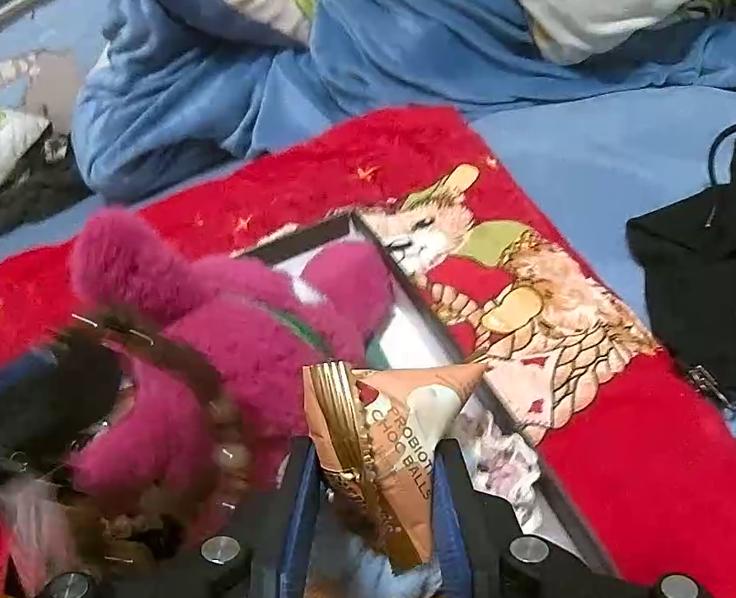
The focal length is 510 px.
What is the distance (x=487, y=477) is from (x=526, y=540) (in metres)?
0.061

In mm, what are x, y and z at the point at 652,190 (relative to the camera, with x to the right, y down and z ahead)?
(220, -87, 344)

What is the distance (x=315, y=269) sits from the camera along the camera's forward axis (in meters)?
0.267

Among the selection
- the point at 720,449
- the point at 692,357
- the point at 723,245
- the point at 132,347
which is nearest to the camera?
the point at 132,347

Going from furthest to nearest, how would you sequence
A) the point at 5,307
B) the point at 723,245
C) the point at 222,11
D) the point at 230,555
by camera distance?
the point at 222,11, the point at 5,307, the point at 723,245, the point at 230,555

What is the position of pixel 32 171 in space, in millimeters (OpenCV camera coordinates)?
(-676, -264, 842)

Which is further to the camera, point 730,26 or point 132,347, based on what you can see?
point 730,26

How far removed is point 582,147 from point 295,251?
298 mm

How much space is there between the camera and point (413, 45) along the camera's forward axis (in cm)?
61.0

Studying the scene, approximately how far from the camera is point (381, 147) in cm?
49.4

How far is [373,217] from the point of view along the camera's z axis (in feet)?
1.277

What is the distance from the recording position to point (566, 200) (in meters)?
0.359

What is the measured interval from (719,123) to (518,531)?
0.545 m

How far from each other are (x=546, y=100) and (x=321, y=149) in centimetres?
29.4

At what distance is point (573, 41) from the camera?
1.834ft

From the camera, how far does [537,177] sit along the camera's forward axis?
1.303 feet

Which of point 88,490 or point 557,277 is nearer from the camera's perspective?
point 88,490

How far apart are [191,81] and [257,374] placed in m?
0.626

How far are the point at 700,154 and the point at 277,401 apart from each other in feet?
1.414

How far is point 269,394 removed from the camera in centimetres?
15.9

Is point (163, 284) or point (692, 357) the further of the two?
point (692, 357)

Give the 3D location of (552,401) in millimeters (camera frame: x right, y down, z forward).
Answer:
(76, 42, 197)

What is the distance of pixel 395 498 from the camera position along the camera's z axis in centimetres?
10.7
